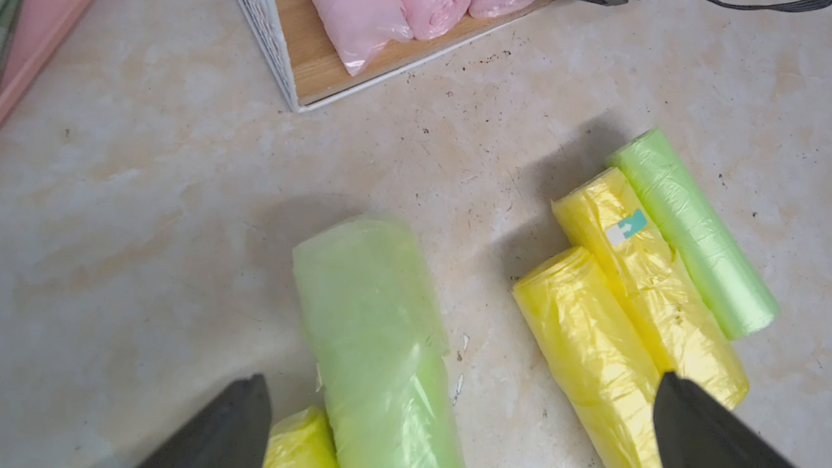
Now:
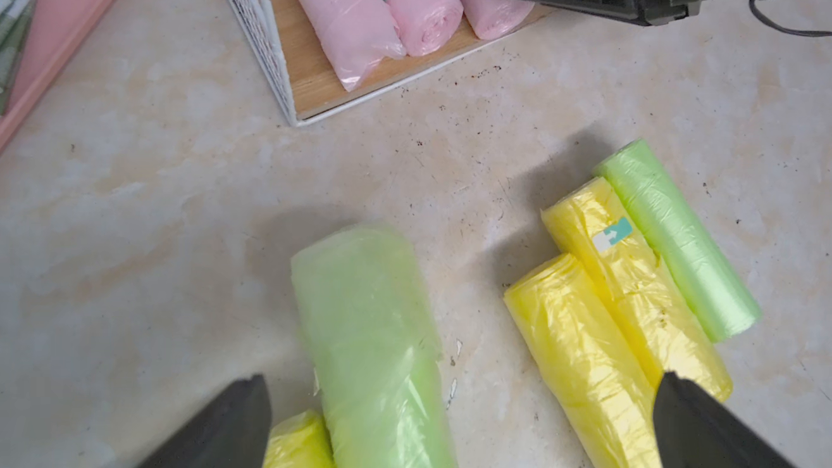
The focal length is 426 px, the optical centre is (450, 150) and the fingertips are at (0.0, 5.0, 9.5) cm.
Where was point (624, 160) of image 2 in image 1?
[639, 150]
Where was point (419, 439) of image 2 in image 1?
[425, 438]
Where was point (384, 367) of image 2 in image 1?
[389, 365]
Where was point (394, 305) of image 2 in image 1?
[399, 300]
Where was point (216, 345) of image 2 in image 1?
[216, 337]
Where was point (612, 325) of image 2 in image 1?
[626, 322]
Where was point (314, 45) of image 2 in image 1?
[317, 27]
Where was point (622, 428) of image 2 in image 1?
[635, 428]
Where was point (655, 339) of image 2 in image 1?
[670, 336]
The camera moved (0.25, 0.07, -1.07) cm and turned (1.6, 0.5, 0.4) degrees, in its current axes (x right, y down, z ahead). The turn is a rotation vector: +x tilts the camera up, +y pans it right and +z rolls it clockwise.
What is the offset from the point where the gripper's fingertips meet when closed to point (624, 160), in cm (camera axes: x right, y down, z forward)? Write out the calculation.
Same point in image 1: (639, 150)
Lens distortion: small, but non-square pixels can throw off triangulation
Depth by eye ~ 28.1 cm
Right of the camera = (x - centre x) * depth / focal length = (624 - 450) * 28.1 / 426 = 11.5 cm
Down from the camera = (y - centre y) * depth / focal length = (160 - 150) * 28.1 / 426 = 0.7 cm
From the fingertips = (right, down, depth) - fingertips = (11.5, 0.7, 28.1) - (0.0, 5.0, 9.5) = (11.5, -4.3, 18.6) cm
If I closed now, would that point be between the fingertips? no
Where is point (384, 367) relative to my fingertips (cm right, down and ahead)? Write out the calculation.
Same point in image 1: (389, 365)
Lens distortion: small
With the camera's turn undone = (389, 365) rotated by (-1.6, -0.5, -0.4) degrees = (386, 381)
Shift in y = 381 - 367 = 14 px
Pixels from centre = 381 - 150 = 231 px
Depth = (focal length * move down - pixels from centre * move ahead) / shift = (426 * 0.07 - 231 * (-1.07)) / 14 = (29.82 - (-247.17)) / 14 = 276.99 / 14 = 19.8 cm
Right of the camera ~ -3.1 cm
Down from the camera ~ 9.4 cm
From the fingertips = (right, down, depth) - fingertips = (-3.1, 9.4, 19.8) - (0.0, 5.0, 9.5) = (-3.1, 4.4, 10.3) cm
If I closed now, would that point be between the fingertips? no
